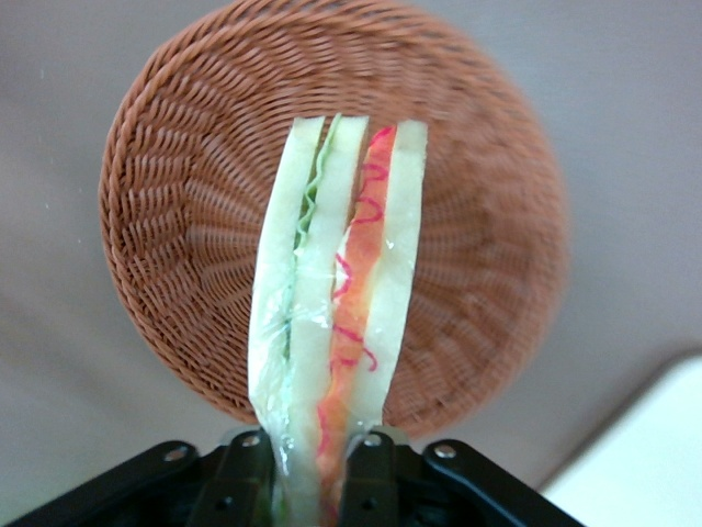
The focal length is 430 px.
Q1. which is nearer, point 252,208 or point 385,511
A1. point 385,511

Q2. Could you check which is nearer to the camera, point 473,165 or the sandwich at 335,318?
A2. sandwich at 335,318

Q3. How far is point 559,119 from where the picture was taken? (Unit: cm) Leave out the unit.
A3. 27

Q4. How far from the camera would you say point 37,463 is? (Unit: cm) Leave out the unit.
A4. 46

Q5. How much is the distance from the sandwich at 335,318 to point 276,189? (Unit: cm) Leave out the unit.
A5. 4

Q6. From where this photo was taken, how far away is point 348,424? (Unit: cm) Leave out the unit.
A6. 12

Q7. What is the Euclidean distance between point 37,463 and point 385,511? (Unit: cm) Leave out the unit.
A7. 53

